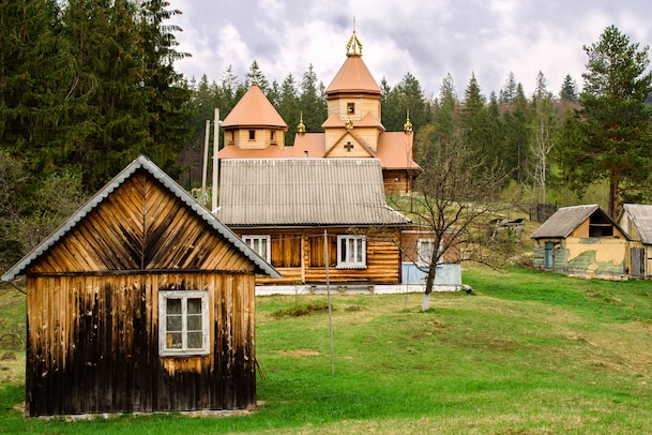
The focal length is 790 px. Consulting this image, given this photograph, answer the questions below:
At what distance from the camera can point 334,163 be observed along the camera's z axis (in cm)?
3669

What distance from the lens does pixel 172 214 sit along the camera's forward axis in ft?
52.7

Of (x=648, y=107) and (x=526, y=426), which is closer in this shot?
(x=526, y=426)

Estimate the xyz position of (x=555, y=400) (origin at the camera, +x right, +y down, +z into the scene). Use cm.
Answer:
(470, 374, 1615)

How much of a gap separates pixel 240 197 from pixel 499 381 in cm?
1868

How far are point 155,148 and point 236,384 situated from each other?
3084 cm

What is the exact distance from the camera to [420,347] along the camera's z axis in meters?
22.8

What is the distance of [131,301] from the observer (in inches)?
618

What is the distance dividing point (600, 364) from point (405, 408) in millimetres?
8462

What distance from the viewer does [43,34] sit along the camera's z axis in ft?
119

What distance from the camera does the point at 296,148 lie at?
6401 centimetres

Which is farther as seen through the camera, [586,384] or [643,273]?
[643,273]

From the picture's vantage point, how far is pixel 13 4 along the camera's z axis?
35335 millimetres

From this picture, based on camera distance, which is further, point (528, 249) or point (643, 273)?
point (528, 249)

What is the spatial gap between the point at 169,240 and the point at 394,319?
12338mm

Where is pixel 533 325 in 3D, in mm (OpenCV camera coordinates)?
(7127, 3692, 27036)

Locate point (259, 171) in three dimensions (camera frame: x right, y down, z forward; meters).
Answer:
(-3.05, -2.09, 36.29)

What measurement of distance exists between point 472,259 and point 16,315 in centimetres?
1723

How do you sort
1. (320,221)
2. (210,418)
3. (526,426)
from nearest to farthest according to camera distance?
1. (526,426)
2. (210,418)
3. (320,221)

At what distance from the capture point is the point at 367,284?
34242 millimetres

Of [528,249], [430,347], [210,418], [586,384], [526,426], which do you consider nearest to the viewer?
[526,426]

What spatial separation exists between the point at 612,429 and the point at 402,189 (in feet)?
164

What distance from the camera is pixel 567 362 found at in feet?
72.2
